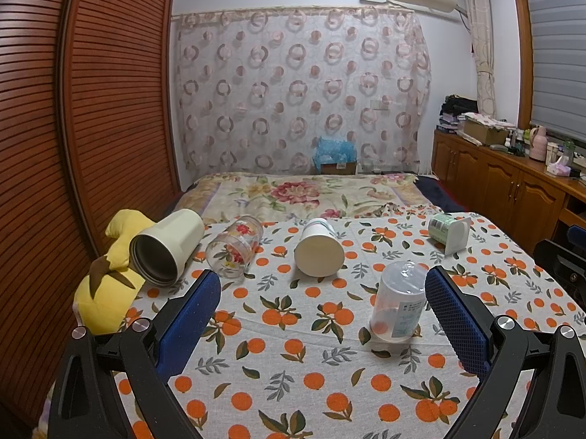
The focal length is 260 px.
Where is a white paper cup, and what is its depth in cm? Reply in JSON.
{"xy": [319, 252], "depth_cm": 34.9}
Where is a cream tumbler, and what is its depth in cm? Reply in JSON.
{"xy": [166, 246], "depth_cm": 29.1}
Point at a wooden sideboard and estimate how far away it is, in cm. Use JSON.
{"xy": [532, 182], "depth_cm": 111.9}
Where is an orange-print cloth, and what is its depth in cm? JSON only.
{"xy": [307, 364], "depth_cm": 22.8}
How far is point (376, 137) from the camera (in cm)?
223.0
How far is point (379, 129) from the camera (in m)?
2.20
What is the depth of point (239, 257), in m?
0.34
